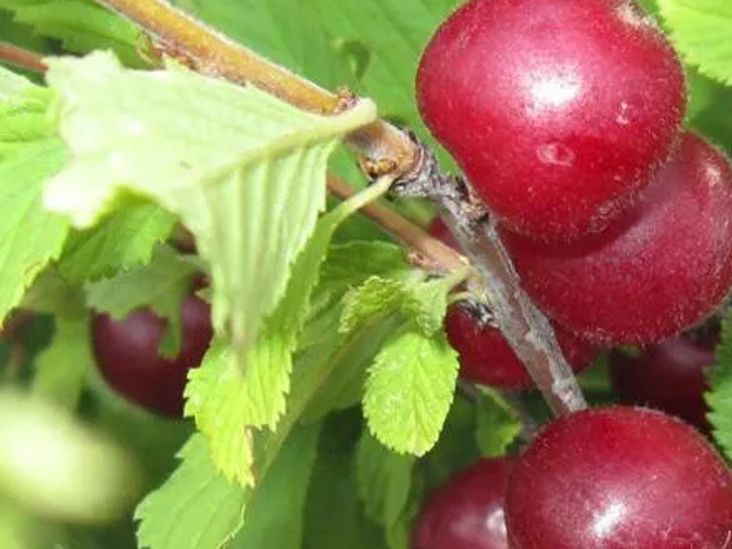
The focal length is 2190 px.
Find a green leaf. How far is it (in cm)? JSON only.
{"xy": [202, 171], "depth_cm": 9.9}
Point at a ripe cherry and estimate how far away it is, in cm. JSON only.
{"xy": [554, 100], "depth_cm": 11.4}
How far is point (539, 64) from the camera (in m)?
0.114
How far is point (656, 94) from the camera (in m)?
0.115
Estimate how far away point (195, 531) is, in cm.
13.3
